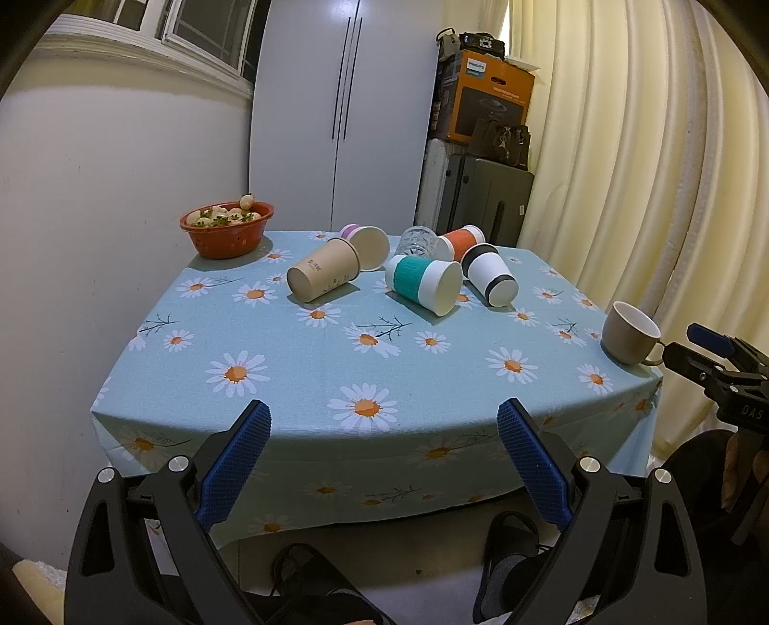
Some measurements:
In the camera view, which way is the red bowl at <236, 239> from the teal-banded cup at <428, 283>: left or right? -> Left
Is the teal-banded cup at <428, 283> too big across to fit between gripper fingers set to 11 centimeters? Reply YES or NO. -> NO
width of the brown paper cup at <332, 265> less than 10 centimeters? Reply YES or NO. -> YES
